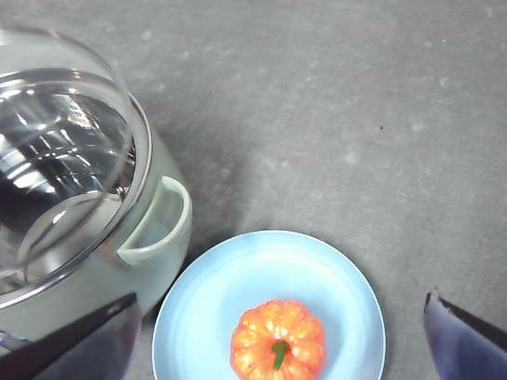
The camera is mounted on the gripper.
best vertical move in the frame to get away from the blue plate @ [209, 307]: up
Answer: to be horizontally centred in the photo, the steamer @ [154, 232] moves right.
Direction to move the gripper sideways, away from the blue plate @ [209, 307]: right.
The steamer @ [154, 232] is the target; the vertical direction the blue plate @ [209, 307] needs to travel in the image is up.
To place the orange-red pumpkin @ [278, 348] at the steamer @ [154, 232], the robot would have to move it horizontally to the left in the image.
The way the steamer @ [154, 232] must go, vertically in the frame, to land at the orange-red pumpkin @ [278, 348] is down.
